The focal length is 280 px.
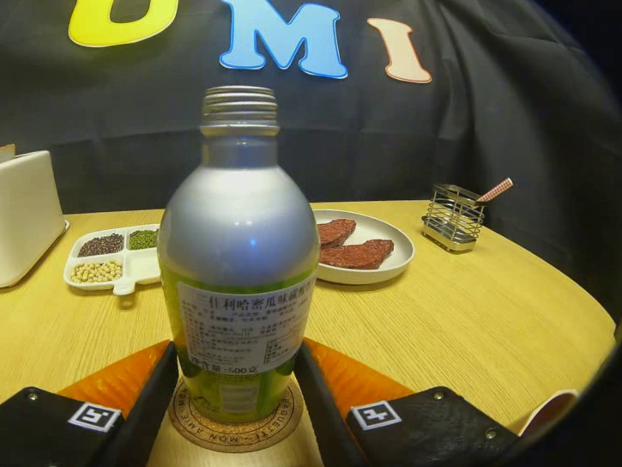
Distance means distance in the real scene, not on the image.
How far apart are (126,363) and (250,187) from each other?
0.107 m

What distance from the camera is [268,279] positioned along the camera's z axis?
3.49 inches

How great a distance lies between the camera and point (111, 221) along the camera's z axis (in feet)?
1.334

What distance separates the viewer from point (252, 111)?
8.5cm

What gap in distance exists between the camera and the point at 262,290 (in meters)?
0.089

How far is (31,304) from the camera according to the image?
0.592ft

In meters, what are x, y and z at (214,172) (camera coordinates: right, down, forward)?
(-0.032, -0.024, 0.089)

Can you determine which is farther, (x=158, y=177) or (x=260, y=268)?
(x=158, y=177)

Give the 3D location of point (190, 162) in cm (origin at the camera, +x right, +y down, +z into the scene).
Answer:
(-25.6, -18.0, 55.3)

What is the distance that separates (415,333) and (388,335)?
34 millimetres

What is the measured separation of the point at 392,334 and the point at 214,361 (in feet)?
0.667

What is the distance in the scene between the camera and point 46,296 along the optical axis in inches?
7.89

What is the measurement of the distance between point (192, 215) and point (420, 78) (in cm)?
97.4

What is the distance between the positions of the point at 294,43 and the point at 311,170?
39.2 centimetres

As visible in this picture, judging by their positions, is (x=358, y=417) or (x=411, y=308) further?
(x=411, y=308)

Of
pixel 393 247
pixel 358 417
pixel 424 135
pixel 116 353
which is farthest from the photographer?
pixel 424 135

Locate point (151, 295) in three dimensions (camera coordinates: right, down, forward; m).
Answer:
(-0.162, 0.076, 0.251)

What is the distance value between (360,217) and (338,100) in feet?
1.362

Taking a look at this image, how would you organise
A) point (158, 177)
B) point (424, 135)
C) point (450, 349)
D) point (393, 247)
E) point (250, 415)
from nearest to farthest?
point (250, 415), point (450, 349), point (393, 247), point (158, 177), point (424, 135)

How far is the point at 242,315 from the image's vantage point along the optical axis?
90 millimetres

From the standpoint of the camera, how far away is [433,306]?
0.995 ft

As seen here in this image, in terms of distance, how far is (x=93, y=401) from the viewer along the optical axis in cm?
6.1

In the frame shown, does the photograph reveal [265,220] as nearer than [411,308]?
Yes
